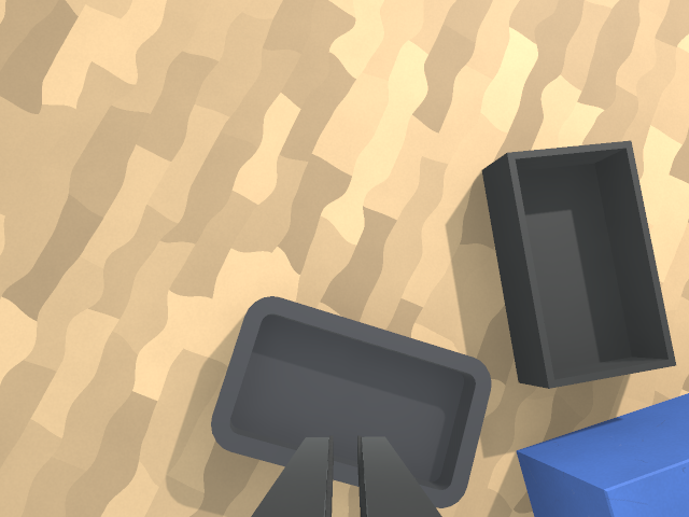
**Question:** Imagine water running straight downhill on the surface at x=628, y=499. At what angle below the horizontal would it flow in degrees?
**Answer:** 0

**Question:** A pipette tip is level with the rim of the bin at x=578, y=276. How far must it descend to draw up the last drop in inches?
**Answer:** 0.7

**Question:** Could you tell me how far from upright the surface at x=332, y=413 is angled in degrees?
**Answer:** 90

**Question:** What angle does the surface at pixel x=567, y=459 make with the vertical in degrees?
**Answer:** 0

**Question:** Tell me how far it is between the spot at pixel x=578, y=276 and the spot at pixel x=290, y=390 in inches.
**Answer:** 4.3

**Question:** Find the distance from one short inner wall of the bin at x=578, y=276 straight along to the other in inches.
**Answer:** 2.8

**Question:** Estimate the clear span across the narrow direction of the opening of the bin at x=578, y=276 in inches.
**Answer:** 1.6

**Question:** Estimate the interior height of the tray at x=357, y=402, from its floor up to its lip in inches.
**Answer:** 0.4

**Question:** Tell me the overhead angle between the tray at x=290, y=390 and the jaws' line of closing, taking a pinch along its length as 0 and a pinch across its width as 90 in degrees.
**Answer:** 17

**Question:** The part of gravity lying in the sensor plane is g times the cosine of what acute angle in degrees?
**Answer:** 78

